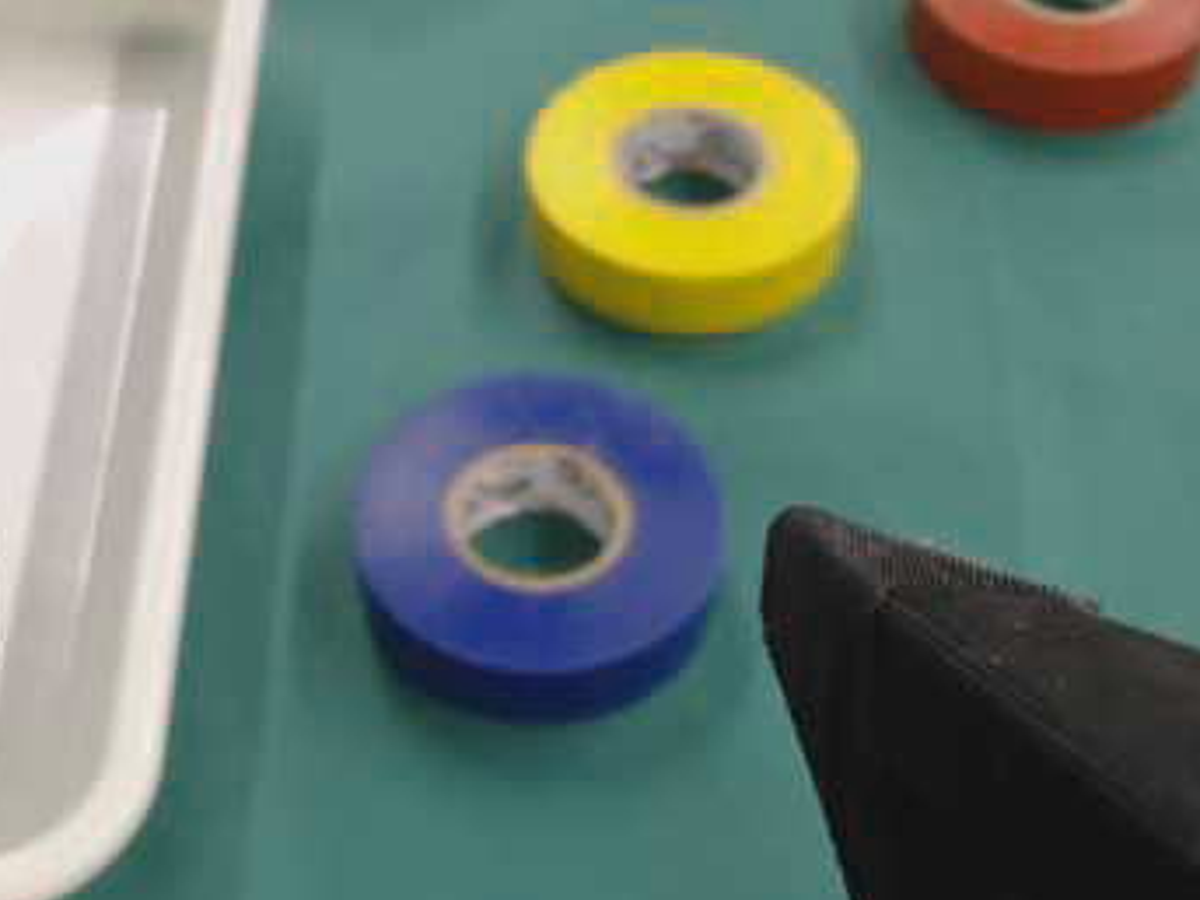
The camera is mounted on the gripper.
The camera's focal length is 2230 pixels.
what depth is the yellow roll seen at column 694, row 176 at
Write numbers in words.
Answer:
Fifty-three centimetres.
what depth is the blue tape roll seen at column 516, row 642 at
Write numbers in words.
Answer:
Forty-three centimetres.
teleop here, will the yellow roll seen at column 694, row 176 fit between the pads at 14 centimetres open? Write 1 for yes and 0 for no.
Answer:
1
With the gripper opened to 10 centimetres, will the blue tape roll seen at column 516, row 642 fit between the fingers? Write 1 for yes and 0 for no.
Answer:
1
